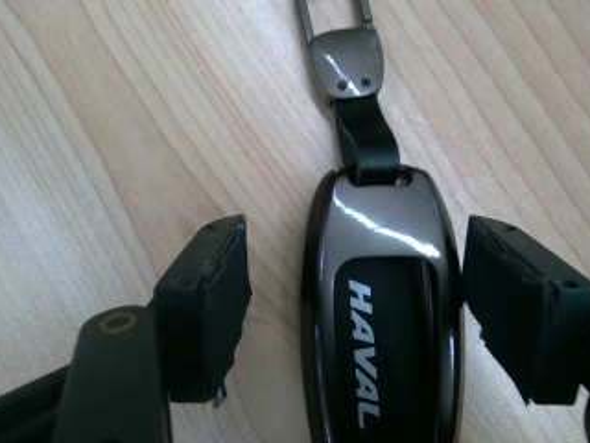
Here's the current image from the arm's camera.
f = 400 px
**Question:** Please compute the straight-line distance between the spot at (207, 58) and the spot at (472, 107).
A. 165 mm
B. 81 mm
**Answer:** B

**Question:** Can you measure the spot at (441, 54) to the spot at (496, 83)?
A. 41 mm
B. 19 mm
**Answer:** B

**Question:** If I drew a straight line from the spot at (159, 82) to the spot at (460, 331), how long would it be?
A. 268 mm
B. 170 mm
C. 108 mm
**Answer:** C

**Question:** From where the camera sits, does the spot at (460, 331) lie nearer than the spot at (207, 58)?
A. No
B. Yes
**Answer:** B

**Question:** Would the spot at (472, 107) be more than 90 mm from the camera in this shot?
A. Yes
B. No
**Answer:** A

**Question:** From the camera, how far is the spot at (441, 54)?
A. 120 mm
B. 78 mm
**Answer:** A

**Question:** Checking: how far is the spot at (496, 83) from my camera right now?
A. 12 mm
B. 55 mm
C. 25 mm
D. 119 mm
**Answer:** D

